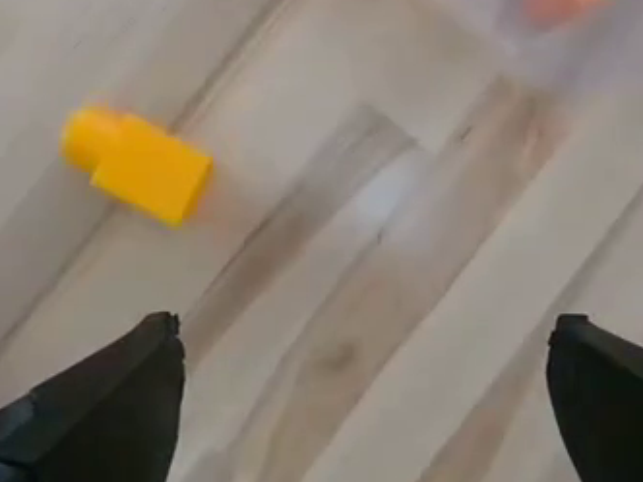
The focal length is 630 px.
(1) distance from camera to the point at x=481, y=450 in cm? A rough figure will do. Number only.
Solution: 29
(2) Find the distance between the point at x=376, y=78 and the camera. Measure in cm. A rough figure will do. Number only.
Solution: 28
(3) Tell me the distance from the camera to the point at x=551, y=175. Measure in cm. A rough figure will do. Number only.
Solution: 29
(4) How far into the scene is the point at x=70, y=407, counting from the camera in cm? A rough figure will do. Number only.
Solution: 7
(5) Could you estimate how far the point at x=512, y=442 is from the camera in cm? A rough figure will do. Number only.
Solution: 30
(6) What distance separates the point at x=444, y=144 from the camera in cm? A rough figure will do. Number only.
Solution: 29
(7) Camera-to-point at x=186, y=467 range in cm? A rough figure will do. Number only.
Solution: 28
